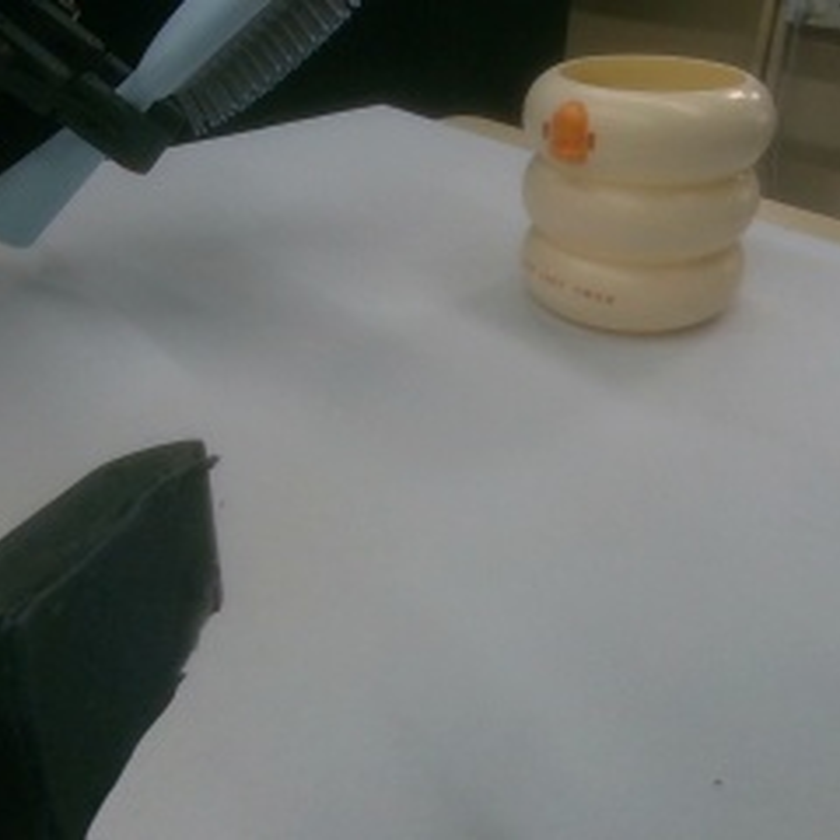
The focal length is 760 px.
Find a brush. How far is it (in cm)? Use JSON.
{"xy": [229, 43], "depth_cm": 30.1}
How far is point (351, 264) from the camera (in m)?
0.389
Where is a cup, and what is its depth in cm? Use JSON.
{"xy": [645, 127], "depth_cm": 27.9}
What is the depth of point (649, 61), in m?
0.339
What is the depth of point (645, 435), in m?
0.271
